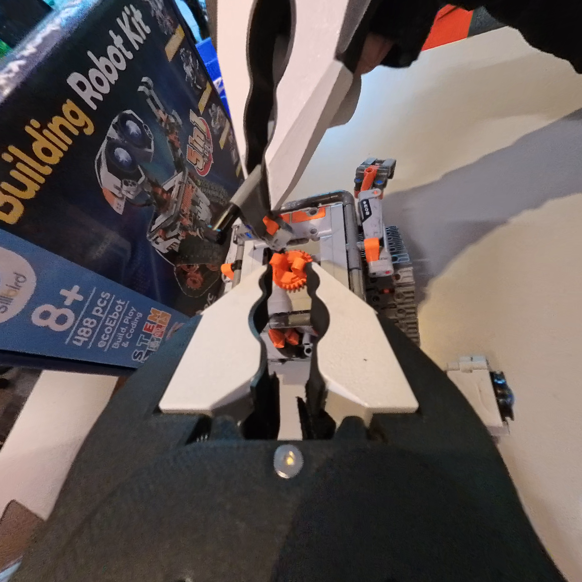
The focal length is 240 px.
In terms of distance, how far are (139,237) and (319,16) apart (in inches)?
7.42

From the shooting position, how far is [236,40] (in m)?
0.101

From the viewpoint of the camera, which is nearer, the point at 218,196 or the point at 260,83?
the point at 260,83

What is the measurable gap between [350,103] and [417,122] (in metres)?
0.270

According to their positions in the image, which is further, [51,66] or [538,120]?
[538,120]

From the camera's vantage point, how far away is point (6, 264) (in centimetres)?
13.2

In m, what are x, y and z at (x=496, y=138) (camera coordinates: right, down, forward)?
(0.232, -0.171, 0.275)

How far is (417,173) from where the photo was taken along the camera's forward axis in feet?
0.958

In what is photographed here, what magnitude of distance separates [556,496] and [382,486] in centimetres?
21.5

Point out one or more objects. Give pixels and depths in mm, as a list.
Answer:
- desk [503, 283]: 217 mm
- half-built tracked model [318, 252]: 162 mm
- kit box [94, 188]: 170 mm

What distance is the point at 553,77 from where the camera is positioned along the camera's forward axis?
0.925ft

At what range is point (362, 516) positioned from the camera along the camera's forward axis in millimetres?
42

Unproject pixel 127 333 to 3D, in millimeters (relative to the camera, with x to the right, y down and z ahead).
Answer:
(-134, 35, 200)

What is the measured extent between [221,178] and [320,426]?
0.297 metres

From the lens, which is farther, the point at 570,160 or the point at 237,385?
the point at 570,160

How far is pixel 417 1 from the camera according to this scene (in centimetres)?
8.8

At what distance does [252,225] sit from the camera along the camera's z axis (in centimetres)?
12.7

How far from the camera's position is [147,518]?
4.2 centimetres
